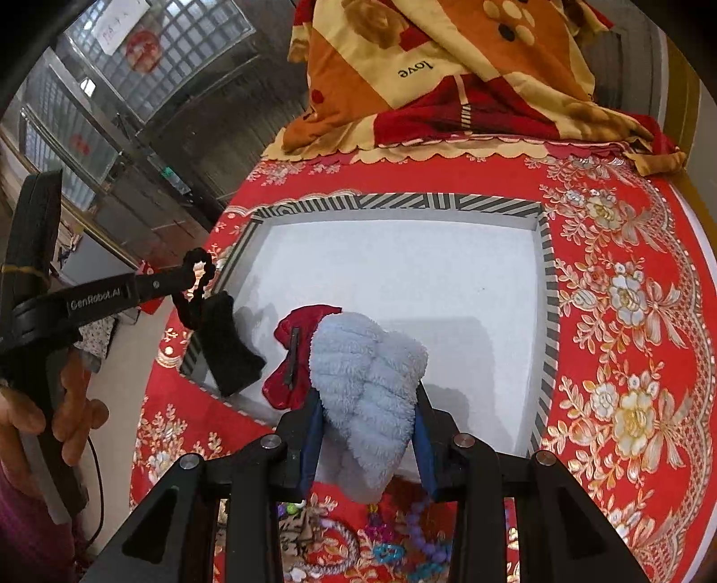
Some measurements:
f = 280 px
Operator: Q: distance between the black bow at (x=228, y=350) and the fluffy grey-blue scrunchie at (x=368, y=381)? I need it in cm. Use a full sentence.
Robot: Measured in 3D, the distance from the black bow at (x=228, y=350) to the fluffy grey-blue scrunchie at (x=368, y=381) is 19.5 centimeters.
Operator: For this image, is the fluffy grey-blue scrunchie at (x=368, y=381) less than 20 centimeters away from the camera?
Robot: yes
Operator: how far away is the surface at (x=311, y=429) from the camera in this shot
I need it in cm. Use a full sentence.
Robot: The distance between the lens and the surface at (x=311, y=429) is 8.4 centimeters.
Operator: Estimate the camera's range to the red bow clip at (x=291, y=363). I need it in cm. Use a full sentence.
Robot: The z-distance from the camera to the red bow clip at (x=291, y=363) is 22.2 centimeters.
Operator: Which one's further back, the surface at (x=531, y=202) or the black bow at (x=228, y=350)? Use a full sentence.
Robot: As for the surface at (x=531, y=202) and the black bow at (x=228, y=350), the farther away is the black bow at (x=228, y=350).
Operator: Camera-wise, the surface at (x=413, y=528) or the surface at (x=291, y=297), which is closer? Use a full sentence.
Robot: Comparing how far the surface at (x=413, y=528) and the surface at (x=291, y=297) are from the camera, the nearer is the surface at (x=413, y=528).
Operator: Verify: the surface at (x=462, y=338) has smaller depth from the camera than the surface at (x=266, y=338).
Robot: yes
